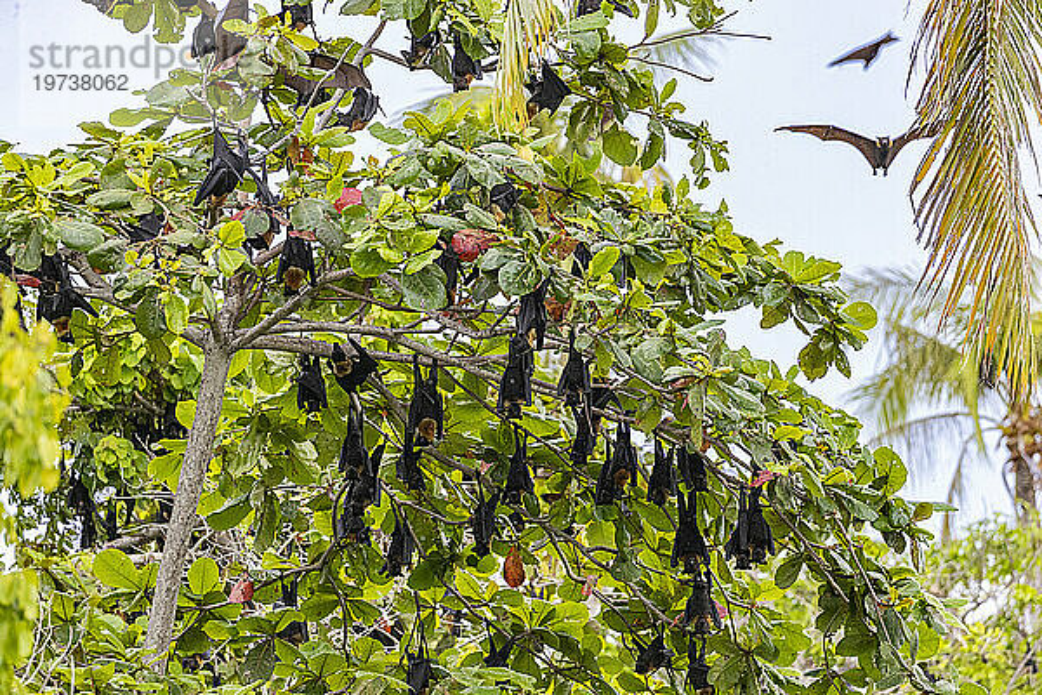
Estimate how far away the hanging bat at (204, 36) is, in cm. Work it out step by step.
Endpoints: (203, 14), (203, 57)
Actual size ≈ 8.6 cm
Size in the image = 57 - 14 = 43 px
Focal length ≈ 2220 px
Distance = focal length × actual size / size in the image = 2220 × 8.6 / 43 = 444.0 cm
